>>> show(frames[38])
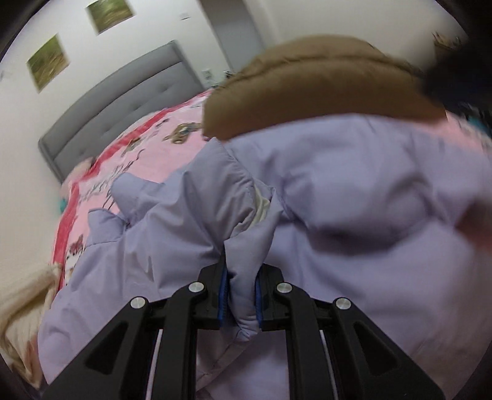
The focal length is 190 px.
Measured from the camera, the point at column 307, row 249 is 16.3 cm away.
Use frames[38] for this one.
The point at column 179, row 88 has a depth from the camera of 136.0 cm.
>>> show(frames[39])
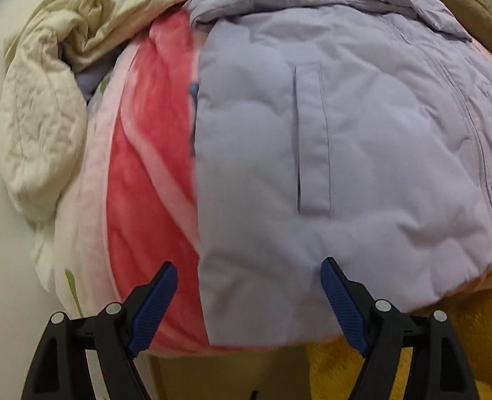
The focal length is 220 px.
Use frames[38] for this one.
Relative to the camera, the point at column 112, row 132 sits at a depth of 119.3 cm.
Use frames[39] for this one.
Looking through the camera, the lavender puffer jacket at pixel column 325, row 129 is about 13.9 cm away.
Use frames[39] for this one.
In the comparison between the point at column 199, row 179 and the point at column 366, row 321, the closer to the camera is the point at column 366, row 321.
